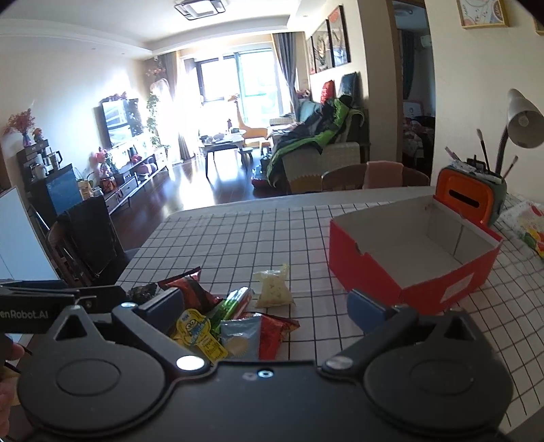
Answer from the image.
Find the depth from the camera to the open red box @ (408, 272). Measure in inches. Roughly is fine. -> 17 inches
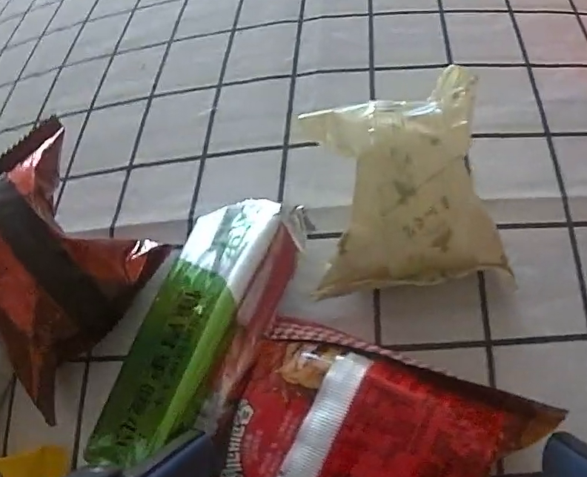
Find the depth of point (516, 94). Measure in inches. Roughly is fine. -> 9 inches
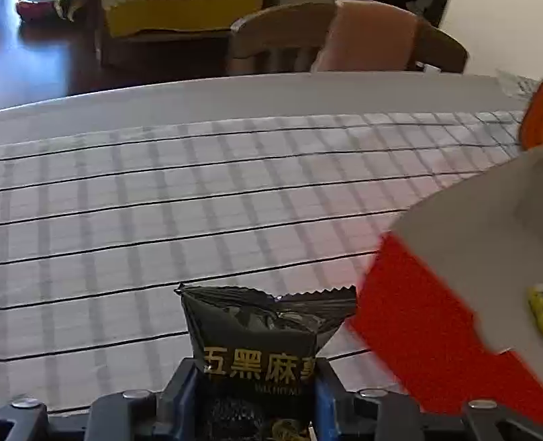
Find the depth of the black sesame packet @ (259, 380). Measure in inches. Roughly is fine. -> 5 inches
